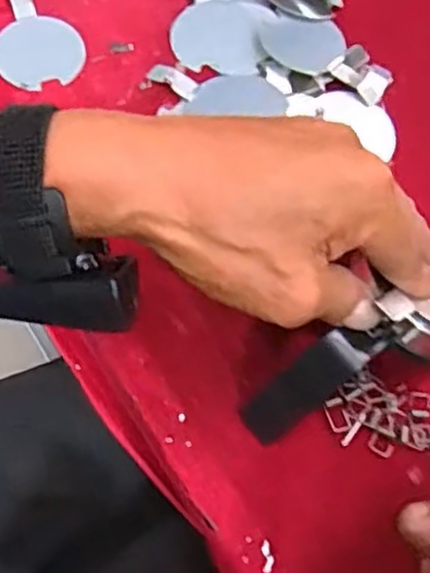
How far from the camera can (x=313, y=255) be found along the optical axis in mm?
264

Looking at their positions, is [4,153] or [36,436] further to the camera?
[36,436]

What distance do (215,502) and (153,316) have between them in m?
0.094

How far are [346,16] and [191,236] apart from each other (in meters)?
0.266

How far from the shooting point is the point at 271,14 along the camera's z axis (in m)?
0.422

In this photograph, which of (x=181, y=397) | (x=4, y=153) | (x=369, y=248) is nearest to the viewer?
(x=4, y=153)

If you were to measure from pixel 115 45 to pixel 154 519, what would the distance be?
0.283 m

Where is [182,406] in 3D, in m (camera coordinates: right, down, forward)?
(-0.016, 0.058, 0.338)

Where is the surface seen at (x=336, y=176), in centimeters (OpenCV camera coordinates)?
(4.5, -4.1, 25.8)

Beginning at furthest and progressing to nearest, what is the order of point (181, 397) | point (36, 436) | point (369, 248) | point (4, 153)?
point (36, 436) → point (181, 397) → point (369, 248) → point (4, 153)

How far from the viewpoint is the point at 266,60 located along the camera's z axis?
1.372 ft

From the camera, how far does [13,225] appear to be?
0.242 metres

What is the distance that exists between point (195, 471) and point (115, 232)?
13.5cm

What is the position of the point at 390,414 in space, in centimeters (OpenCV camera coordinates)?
(8.5, 6.2, 34.7)

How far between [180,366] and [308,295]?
0.107 meters

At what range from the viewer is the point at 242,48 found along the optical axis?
1.372 feet

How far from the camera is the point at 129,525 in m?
0.398

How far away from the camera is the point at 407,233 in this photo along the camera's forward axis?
28.3cm

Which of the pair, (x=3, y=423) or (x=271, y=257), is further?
(x=3, y=423)

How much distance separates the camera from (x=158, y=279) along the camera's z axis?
0.355 meters

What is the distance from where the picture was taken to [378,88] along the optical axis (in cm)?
42.4
